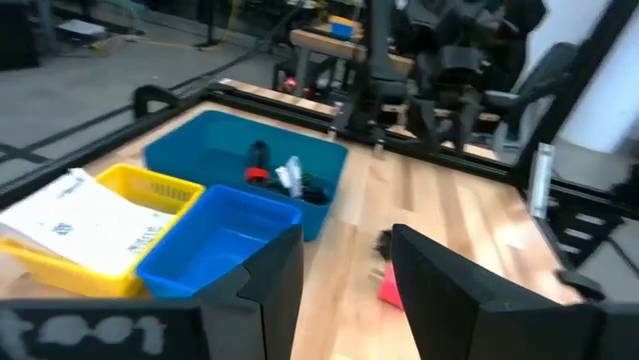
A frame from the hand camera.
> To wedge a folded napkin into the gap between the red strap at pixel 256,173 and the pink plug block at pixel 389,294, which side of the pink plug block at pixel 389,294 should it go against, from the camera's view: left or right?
left
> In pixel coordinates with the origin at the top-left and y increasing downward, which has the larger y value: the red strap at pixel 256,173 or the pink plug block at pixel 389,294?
the pink plug block
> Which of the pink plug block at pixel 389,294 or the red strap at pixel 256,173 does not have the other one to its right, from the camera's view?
the pink plug block
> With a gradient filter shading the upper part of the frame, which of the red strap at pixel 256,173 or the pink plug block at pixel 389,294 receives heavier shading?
the red strap
